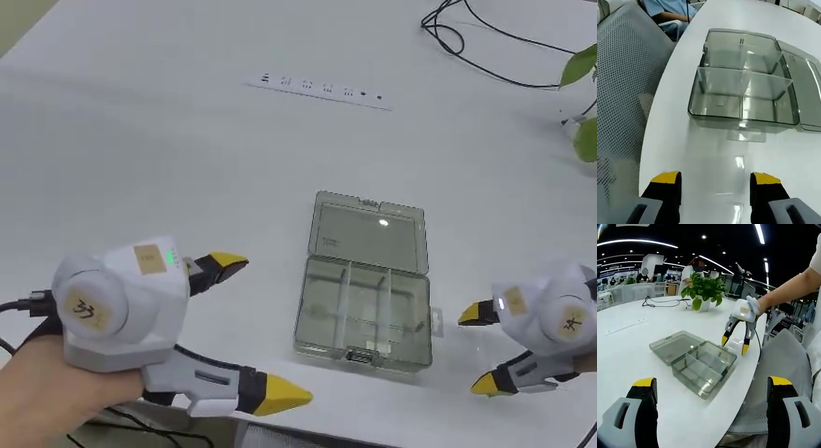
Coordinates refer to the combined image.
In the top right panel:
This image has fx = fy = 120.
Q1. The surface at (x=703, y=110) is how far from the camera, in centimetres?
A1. about 15.7 cm

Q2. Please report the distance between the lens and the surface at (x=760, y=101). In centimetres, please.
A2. about 15.5 cm

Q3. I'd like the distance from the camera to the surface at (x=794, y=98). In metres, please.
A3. about 0.109 m

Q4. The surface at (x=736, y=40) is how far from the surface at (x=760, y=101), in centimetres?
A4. about 11.6 cm

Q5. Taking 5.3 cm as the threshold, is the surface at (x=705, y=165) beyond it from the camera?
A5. yes

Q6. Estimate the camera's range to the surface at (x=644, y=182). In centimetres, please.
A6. about 12.6 cm

